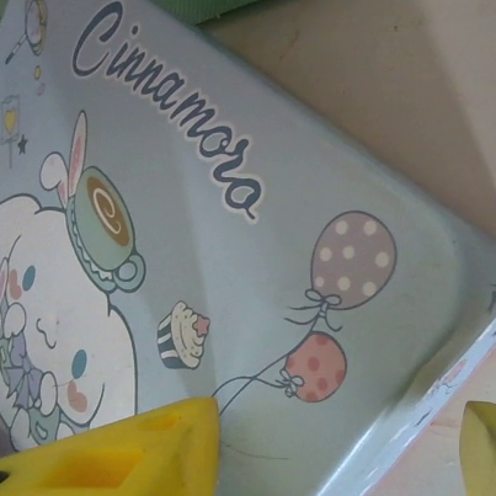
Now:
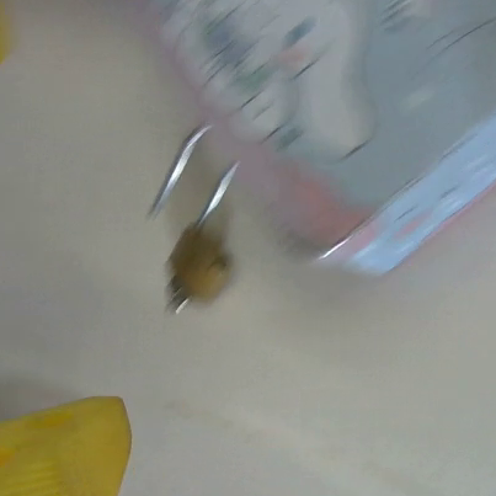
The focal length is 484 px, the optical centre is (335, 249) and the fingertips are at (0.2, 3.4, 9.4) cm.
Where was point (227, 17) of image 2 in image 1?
[18, 337]
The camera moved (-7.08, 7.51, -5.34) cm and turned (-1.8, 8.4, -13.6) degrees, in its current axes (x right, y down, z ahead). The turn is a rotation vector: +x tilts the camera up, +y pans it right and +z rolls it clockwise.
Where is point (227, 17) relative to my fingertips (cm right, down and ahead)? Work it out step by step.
In image 1: (18, 337)
Lens distortion: small
Corrected for the turn = (18, 337) rotated by (1.8, -8.4, 13.6) degrees = (-105, 236)
Shift in x = -105 - 227 = -332 px
Pixels from centre = -105 - 335 = -440 px
Depth = (focal length * move right - pixels from centre * move ahead) / shift = (484 * (-7.08) - (-440) * (-5.34)) / (-332) = (-3426.72 - 2349.6) / (-332) = -5776.32 / (-332) = 17.4 cm
Right of the camera = (x - centre x) * depth / focal length = (227 - 335) * 17.4 / 484 = -3.9 cm
Down from the camera = (y - centre y) * depth / focal length = (17 - 249) * 17.4 / 484 = -8.3 cm
Offset = (right, down, depth) - fingertips = (-3.9, -8.3, 17.4) - (0.2, 3.4, 9.4) = (-4.1, -11.7, 8.0) cm
Between the fingers? no
